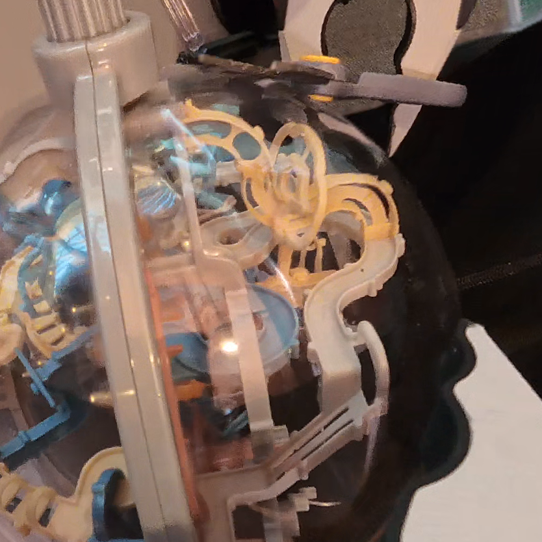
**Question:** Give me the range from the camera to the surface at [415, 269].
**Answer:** Around 5.6 inches.

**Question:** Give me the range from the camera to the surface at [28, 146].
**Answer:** Around 4.9 inches.

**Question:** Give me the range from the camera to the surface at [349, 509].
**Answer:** Around 4.8 inches.

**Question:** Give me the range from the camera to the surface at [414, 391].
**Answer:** Around 5.3 inches.

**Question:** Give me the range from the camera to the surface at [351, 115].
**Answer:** Around 13.9 inches.

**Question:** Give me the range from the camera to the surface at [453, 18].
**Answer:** Around 11.0 inches.

